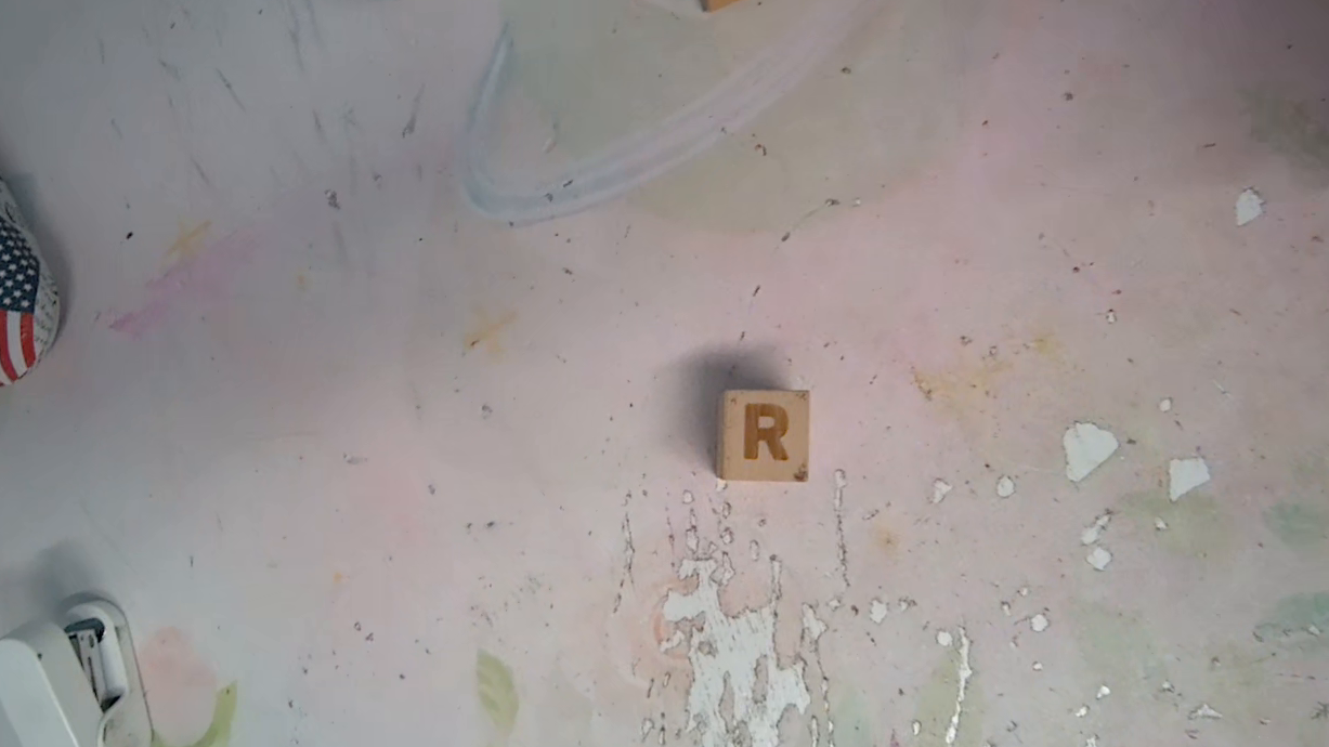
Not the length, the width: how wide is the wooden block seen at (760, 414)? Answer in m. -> 0.030
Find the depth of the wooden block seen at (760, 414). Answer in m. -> 0.251
